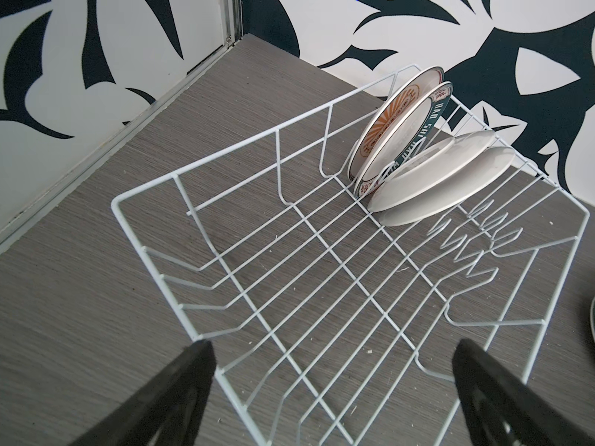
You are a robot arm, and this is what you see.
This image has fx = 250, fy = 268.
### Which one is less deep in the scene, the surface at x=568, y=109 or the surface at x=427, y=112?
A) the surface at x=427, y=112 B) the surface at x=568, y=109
A)

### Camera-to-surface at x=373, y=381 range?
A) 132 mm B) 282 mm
B)

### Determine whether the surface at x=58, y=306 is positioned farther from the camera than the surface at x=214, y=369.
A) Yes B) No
A)

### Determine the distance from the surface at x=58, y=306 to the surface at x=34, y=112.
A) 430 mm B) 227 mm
B)

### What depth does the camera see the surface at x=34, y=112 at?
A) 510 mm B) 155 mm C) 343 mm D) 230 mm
C)

